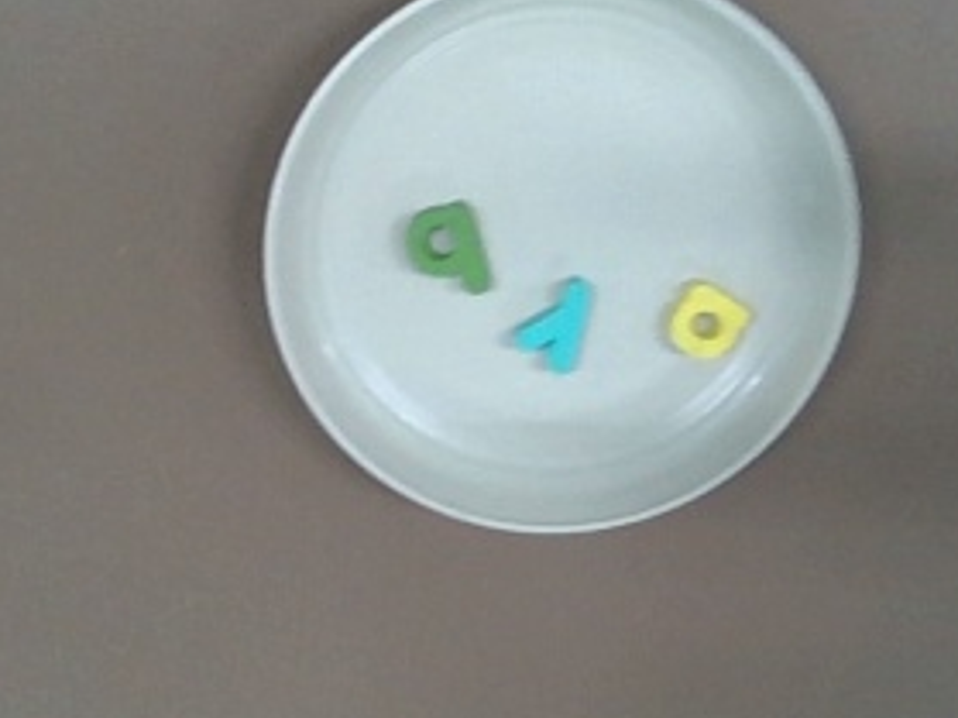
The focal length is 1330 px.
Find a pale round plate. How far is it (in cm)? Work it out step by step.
Location: (633, 135)
Endpoints: (266, 245), (856, 245)
Apparent size = 856 - 266 = 590 px
Real size ≈ 19.8 cm
Depth = focal length · real size / apparent size = 1330 · 19.8 / 590 = 44.6 cm
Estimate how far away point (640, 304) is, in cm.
47.3
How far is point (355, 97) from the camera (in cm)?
43.7
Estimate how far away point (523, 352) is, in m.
0.478
